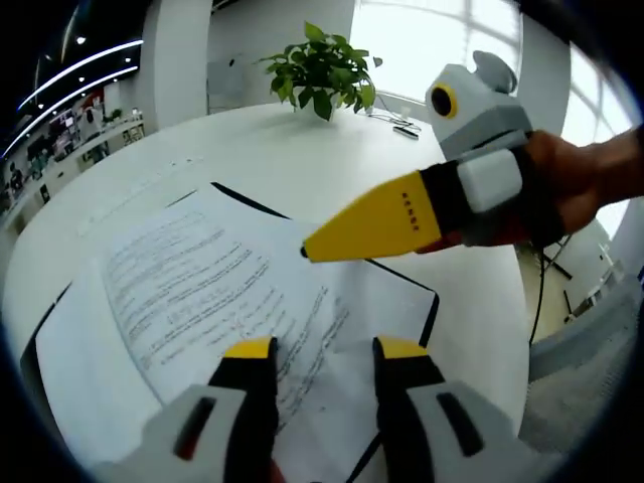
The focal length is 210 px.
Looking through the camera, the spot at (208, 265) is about 15.7 centimetres away.
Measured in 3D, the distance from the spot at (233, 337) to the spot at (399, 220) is 11.8 centimetres.
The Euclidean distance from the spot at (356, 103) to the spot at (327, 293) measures 73.7 centimetres.
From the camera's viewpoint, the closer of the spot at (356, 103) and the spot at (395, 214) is the spot at (395, 214).
